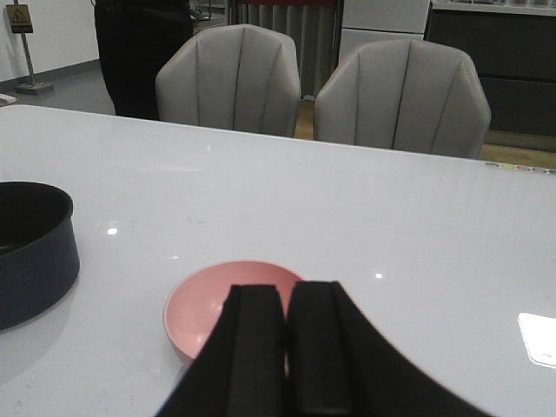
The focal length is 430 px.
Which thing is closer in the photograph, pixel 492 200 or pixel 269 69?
pixel 492 200

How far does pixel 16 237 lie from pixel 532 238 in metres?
0.666

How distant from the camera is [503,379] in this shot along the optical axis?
1.242ft

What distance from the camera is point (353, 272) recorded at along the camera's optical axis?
0.508m

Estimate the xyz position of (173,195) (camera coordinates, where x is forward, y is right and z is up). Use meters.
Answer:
(0.667, -0.159, 0.004)

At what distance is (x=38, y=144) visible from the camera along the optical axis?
84.3 cm

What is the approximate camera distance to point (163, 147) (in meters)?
0.854

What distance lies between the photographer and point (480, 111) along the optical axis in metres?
1.070

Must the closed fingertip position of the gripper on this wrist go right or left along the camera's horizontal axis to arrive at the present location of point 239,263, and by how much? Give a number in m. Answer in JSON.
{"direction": "left", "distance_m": 0.038}

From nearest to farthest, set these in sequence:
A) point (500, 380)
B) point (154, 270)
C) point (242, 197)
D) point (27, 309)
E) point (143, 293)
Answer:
point (500, 380) < point (27, 309) < point (143, 293) < point (154, 270) < point (242, 197)

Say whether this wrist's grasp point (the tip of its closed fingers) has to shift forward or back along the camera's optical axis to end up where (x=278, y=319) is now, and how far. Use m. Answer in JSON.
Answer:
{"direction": "back", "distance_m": 0.023}

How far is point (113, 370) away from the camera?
14.67 inches

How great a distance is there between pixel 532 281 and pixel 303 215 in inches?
11.66

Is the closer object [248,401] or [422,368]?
[248,401]

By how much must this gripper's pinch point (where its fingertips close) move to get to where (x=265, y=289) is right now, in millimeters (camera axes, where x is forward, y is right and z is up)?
(-11, -5, 9)

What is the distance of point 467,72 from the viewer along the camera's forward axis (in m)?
1.122

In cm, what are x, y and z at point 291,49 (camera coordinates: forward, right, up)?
(130.2, 4.9, 45.2)

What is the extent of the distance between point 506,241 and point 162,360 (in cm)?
46.3

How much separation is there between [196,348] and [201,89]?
112.8cm

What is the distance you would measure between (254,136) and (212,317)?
575 millimetres

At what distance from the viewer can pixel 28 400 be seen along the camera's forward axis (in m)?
0.344

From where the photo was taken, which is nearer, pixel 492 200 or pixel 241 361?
pixel 241 361

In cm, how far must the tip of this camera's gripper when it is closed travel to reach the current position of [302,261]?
41.1

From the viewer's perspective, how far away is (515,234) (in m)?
0.597

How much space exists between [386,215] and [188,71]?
937mm

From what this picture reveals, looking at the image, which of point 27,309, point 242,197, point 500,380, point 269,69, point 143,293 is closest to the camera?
point 500,380

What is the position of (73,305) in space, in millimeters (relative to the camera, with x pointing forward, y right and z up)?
(440, -206, -109)
